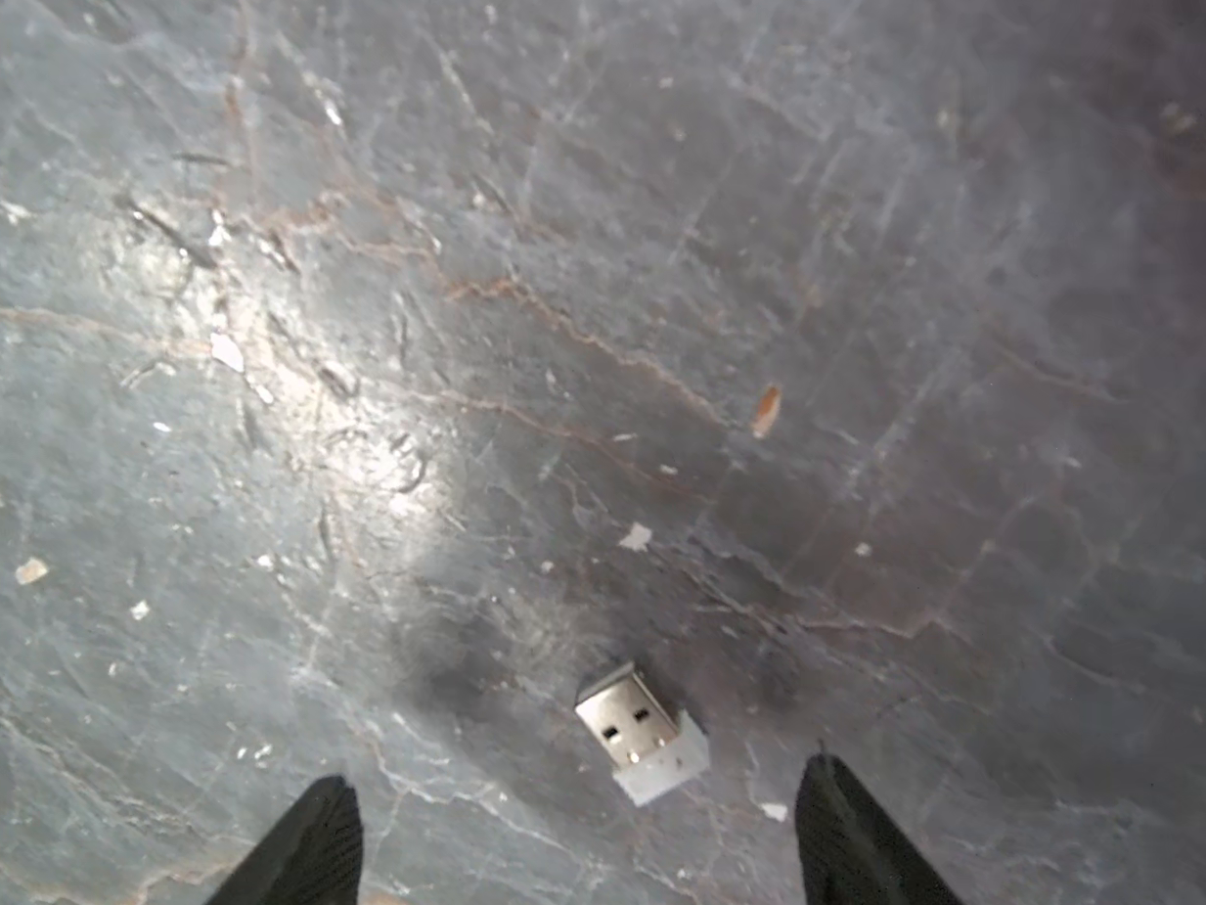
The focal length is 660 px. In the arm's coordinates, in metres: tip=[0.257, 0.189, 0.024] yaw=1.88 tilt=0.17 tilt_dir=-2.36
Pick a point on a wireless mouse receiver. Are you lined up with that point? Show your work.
Wireless mouse receiver: at (641, 737)
Spot straight below the gripper: (576, 747)
Error right in the image ≈ 0.010 m
Error up in the image ≈ 0.003 m
Image right, in the arm's axes = (cos(yaw), sin(yaw)) = (cos(1.88), sin(1.88)) = (-0.304, 0.953)
Image up, in the arm's axes = (-sin(yaw), cos(yaw)) = (-0.953, -0.304)
Move = error right × image right + error up × image up = 0.010 × (-0.304, 0.953) + 0.003 × (-0.953, -0.304) = (-0.006, 0.009) m
New position = tip + move = (0.257, 0.189) + (-0.006, 0.009) = (0.251, 0.198) m
Distance to move = √((-0.006)² + 0.009²) = 0.011 m
Lined up (within 0.02 m)? 0.011 < 0.02, so yes
